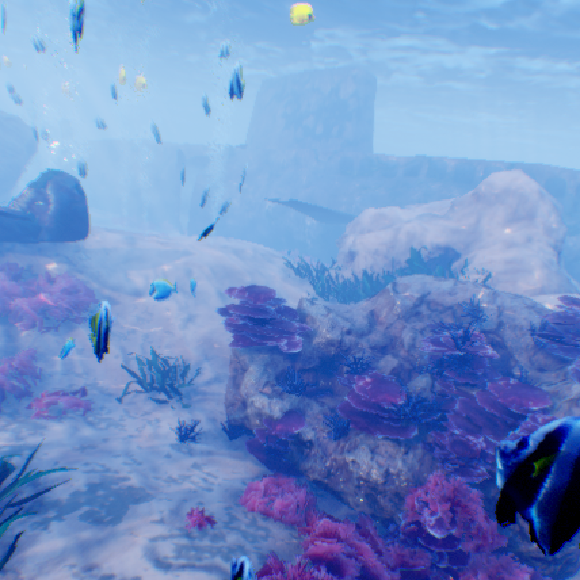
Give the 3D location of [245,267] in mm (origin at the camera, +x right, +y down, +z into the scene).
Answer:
(-1426, -638, 14685)

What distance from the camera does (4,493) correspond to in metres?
5.33

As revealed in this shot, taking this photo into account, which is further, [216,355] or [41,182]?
[41,182]

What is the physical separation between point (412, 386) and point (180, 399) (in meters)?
5.37

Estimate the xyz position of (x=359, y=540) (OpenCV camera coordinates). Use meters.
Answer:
(0.95, 3.40, 5.45)

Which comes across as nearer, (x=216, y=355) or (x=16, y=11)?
(x=216, y=355)

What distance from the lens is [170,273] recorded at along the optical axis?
13226 millimetres

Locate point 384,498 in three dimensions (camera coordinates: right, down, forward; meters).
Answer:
(1.50, 3.32, 6.46)

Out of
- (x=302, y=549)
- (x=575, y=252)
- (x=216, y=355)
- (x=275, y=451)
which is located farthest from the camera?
(x=575, y=252)

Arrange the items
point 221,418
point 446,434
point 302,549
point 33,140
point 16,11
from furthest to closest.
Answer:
point 16,11 > point 33,140 > point 221,418 > point 446,434 > point 302,549

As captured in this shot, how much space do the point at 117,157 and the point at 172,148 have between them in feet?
20.7

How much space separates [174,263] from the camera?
44.7ft

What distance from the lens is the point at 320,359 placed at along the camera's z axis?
905cm

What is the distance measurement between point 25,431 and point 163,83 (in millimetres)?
56257

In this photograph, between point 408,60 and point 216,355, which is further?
point 408,60

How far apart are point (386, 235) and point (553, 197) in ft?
31.8

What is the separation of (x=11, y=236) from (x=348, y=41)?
23698 millimetres

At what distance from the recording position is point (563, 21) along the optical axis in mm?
20331

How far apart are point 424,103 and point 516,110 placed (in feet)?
27.6

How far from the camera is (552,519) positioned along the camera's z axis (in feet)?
4.46

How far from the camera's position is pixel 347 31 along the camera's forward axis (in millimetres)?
26495

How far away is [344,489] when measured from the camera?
6842 mm

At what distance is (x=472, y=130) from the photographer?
57888 mm
